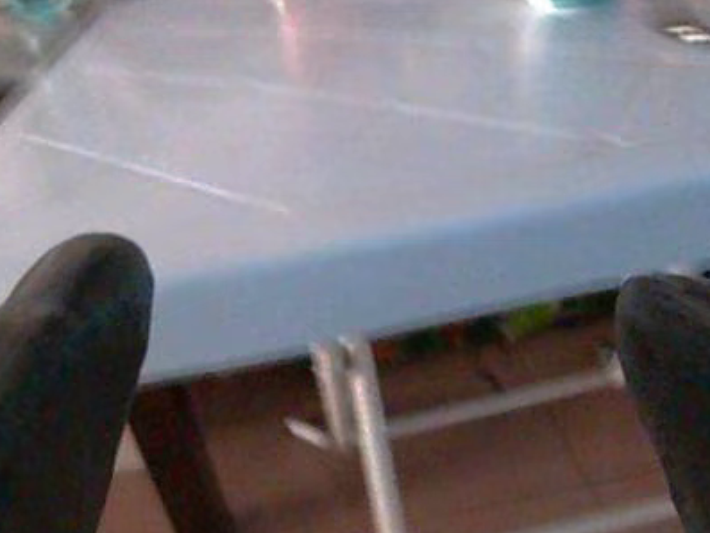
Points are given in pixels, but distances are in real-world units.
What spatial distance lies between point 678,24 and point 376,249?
0.275 meters

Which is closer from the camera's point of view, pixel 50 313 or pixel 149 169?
pixel 50 313

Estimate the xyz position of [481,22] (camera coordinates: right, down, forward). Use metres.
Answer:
(0.088, -0.169, 0.493)

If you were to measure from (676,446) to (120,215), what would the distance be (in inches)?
10.49

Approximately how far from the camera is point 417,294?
0.900 ft

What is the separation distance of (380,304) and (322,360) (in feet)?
1.827

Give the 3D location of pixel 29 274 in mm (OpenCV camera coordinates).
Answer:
(-40, 1, 88)

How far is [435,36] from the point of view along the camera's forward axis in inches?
18.88

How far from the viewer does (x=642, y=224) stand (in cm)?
27.6

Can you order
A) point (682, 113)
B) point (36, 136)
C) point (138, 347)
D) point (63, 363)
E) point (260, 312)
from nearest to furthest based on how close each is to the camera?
point (63, 363), point (138, 347), point (260, 312), point (682, 113), point (36, 136)

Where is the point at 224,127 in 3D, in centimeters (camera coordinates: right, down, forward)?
(-7.0, -7.5, 38.5)

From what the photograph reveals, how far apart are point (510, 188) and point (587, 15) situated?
0.252 meters

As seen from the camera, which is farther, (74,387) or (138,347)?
(138,347)

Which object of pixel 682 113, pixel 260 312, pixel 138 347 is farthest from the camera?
pixel 682 113

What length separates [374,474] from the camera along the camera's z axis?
0.811 m

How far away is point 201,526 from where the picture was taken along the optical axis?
994mm

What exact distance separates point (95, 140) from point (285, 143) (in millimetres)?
122

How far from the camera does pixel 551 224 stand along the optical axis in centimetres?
27.1

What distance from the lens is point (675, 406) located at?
0.087m

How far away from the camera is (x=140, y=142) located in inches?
15.32

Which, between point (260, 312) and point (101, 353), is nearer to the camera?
point (101, 353)

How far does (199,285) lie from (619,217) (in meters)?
0.159

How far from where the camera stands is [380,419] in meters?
0.809
